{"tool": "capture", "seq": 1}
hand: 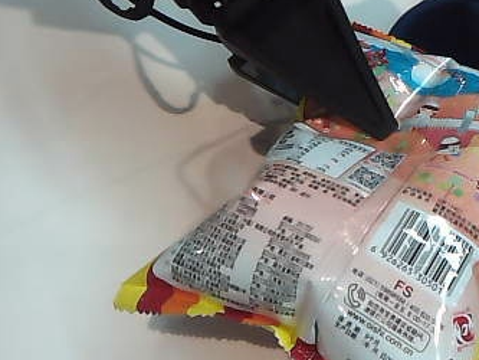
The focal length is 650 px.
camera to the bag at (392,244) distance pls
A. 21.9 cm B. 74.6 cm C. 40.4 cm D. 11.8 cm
A
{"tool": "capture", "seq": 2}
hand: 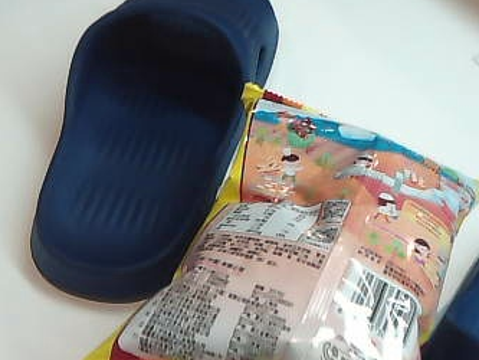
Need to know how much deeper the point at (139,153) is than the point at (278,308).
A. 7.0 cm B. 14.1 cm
B
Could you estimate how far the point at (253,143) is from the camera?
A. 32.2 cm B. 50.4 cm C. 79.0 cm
A
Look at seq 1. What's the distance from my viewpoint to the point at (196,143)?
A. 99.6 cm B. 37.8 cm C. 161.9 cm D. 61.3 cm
B
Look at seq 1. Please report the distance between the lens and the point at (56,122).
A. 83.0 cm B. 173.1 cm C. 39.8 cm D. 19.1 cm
C
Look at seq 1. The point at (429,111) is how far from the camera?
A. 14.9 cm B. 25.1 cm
B
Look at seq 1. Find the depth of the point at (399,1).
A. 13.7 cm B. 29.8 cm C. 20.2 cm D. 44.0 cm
D
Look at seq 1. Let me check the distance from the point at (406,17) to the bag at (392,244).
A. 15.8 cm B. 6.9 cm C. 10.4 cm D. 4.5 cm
A
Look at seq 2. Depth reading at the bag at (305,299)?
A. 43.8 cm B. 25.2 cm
B
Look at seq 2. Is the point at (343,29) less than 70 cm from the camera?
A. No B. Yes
B
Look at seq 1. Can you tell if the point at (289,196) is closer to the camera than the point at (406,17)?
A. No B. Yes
B
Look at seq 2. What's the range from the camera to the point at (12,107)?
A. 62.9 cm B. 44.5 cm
B
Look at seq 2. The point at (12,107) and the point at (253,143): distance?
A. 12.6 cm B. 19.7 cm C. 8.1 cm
B
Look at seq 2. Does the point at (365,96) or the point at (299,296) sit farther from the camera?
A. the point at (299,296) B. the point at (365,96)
B
